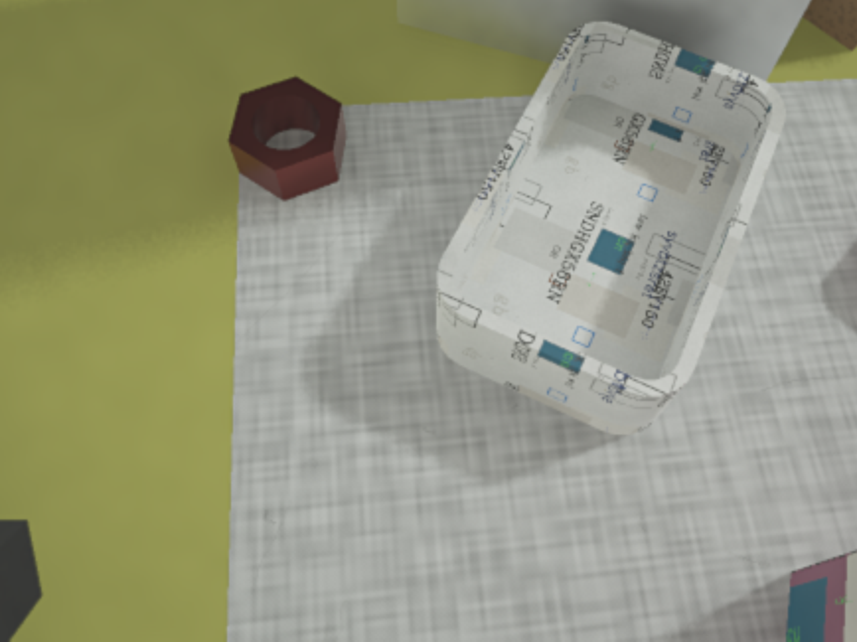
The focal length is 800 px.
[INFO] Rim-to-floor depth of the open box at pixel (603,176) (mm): 29
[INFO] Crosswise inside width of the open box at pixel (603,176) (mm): 62
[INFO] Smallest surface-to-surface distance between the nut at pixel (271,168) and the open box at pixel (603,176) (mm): 50
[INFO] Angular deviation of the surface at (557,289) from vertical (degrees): 90
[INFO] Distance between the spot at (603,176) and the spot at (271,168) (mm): 105
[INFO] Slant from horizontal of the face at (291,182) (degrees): 90
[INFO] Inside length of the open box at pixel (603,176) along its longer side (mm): 105
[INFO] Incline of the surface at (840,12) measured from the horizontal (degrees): 90
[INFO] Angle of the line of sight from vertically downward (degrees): 24
